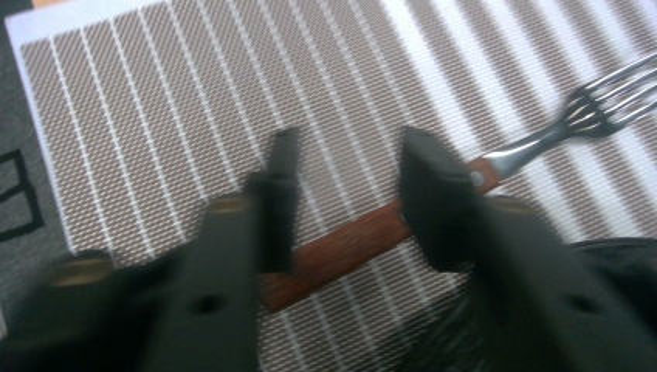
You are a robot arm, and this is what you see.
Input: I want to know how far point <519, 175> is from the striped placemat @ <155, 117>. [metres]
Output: It's about 0.149 m.
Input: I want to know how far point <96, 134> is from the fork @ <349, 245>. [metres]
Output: It's about 0.107 m.
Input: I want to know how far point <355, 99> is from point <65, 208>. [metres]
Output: It's about 0.119 m.
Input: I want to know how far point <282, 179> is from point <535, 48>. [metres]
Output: It's about 0.136 m.
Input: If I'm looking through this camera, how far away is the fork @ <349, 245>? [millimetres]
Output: I'd estimate 117 mm.
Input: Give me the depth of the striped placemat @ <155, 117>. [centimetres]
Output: Depth: 13.4 cm.
